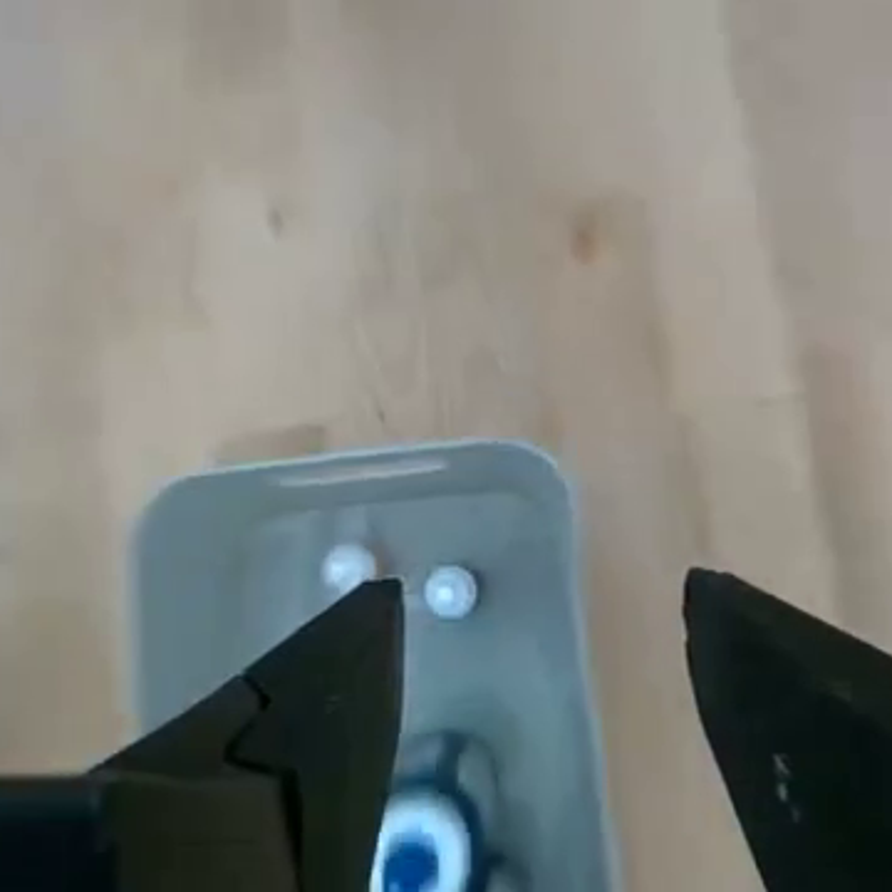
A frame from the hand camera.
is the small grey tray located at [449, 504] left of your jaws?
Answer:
yep
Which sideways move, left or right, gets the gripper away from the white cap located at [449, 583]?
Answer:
right
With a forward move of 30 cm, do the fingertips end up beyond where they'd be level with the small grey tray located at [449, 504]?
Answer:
yep
